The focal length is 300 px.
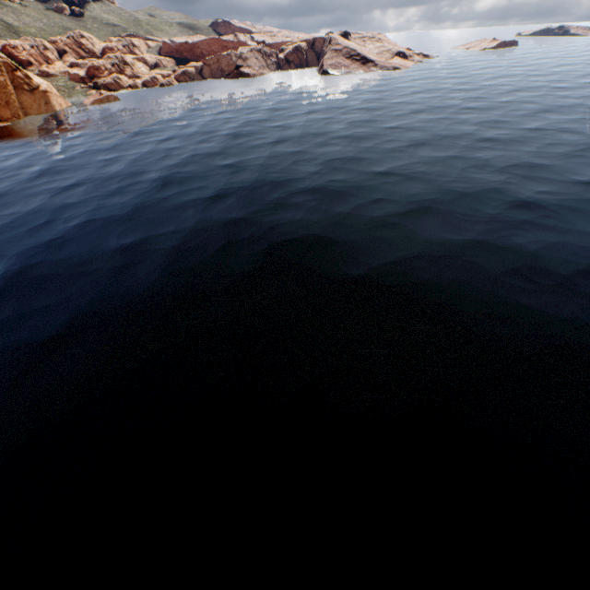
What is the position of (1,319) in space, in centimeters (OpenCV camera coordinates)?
(-1919, 160, 1928)

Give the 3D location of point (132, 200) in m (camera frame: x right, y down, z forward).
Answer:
(-17.77, -10.32, 32.22)

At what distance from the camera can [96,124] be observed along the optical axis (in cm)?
6266

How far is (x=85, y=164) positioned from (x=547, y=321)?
55.5 metres

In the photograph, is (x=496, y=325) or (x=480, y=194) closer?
(x=496, y=325)

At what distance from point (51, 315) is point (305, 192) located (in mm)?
24156

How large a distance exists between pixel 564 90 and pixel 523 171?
170 feet

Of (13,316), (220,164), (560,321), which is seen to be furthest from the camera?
(220,164)

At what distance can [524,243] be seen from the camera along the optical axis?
2216cm

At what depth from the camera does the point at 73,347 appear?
56.3 ft

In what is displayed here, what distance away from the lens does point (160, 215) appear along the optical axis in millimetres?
29234

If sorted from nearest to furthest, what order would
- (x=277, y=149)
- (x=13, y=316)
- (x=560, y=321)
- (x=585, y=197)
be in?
(x=560, y=321), (x=13, y=316), (x=585, y=197), (x=277, y=149)

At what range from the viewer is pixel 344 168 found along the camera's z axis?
1410 inches

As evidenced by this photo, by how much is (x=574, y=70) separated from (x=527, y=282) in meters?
104

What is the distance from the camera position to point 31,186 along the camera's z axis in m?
37.2

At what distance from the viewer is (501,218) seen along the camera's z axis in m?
25.1

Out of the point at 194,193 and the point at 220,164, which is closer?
the point at 194,193

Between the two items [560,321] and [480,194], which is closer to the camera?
[560,321]

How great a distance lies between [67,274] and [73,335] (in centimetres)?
741

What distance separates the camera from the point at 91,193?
34.5m

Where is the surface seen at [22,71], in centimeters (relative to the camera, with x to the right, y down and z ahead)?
(-6591, -5409, 7138)

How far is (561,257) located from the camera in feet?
67.8

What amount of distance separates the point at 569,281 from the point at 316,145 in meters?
35.4
